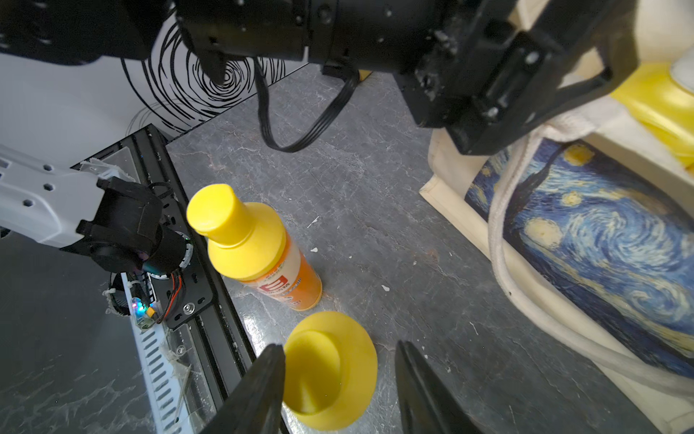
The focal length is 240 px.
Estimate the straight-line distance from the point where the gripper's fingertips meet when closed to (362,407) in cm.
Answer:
4.6

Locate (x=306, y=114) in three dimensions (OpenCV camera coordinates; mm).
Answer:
(-68, -193, 496)

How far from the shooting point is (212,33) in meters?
0.100

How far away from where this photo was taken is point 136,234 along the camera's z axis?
27.0 cm

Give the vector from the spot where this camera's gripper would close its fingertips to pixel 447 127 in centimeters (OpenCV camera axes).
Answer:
(5.6, -9.4, 3.2)

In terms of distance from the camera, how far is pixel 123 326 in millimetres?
348

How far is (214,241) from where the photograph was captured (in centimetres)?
14.2

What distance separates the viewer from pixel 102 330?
0.348 meters

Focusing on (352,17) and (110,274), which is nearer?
(352,17)

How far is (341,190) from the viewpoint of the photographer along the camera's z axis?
0.413 metres

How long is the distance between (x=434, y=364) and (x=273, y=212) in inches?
10.44

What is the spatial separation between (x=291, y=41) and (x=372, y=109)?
40.5 centimetres

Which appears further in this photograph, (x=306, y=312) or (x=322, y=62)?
(x=306, y=312)

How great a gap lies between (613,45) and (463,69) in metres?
0.062

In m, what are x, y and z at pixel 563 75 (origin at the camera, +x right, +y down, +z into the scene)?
(0.084, -0.049, 0.091)

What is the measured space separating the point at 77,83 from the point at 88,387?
45.3 centimetres

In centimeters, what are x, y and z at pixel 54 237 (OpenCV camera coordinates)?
(-26.2, 1.8, 22.1)

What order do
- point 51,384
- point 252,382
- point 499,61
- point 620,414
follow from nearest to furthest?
point 252,382
point 499,61
point 620,414
point 51,384

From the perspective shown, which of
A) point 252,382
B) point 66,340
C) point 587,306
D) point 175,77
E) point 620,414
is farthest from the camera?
point 175,77

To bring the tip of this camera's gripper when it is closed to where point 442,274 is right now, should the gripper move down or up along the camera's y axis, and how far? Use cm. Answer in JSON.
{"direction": "down", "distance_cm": 2.6}

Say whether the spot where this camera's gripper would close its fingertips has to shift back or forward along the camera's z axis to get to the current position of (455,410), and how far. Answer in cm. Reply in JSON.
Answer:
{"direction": "back", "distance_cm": 3.2}

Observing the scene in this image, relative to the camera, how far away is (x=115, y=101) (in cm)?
46.5

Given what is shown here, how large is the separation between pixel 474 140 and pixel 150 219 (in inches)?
13.27

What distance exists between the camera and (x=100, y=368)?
0.327 meters

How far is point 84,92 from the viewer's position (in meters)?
0.430

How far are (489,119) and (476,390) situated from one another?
302 millimetres

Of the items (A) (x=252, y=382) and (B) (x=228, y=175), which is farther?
(B) (x=228, y=175)
